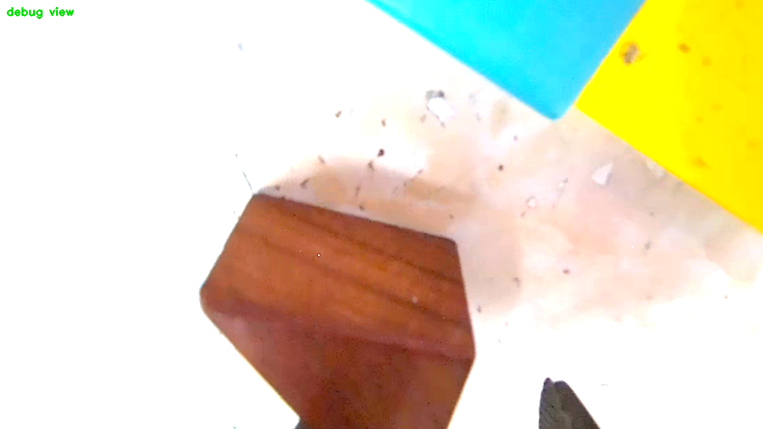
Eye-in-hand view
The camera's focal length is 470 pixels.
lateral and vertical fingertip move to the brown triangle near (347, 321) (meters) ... 0.016 to the left; 0.031 up
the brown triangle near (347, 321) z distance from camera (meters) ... 0.075
